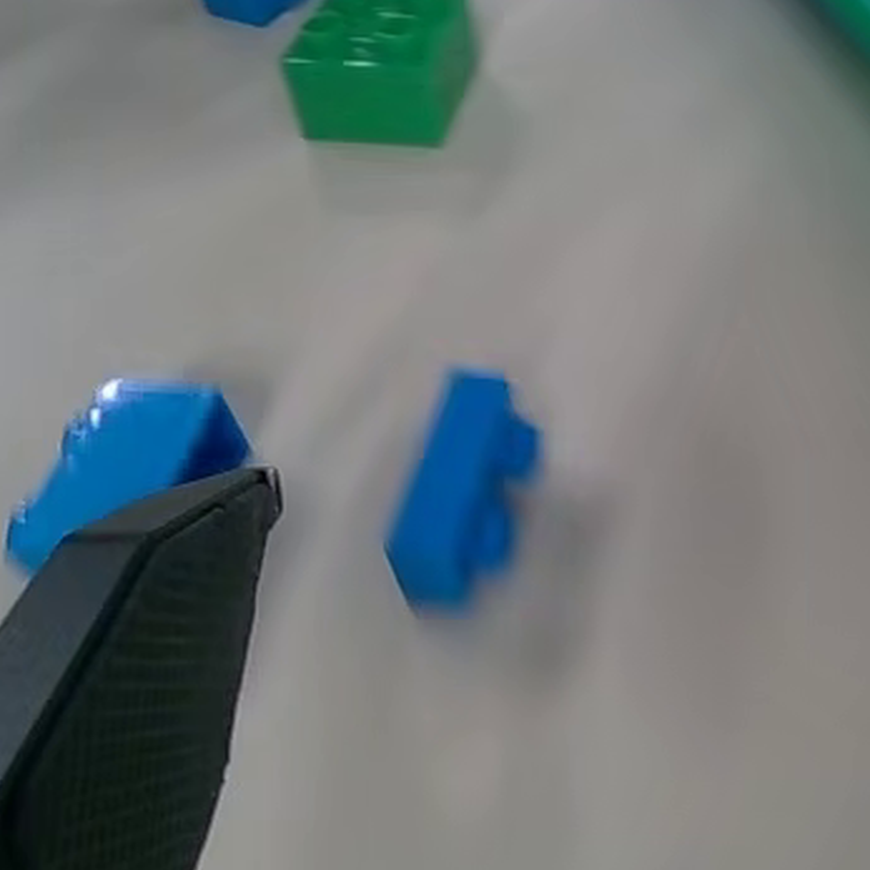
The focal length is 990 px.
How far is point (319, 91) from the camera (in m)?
0.21
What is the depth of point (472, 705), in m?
0.13
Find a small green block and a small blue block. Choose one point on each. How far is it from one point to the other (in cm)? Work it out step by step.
Small green block: pixel (379, 61), depth ≈ 20.3 cm
Small blue block: pixel (146, 437), depth ≈ 14.9 cm
Offset across the image ≈ 8.0 cm
Depth offset = 20.3 - 14.9 = 5.4 cm
Total distance = √(offset across the image² + depth offset²) = √(8.0² + 5.4²) = 9.7 cm
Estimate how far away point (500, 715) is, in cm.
13.2
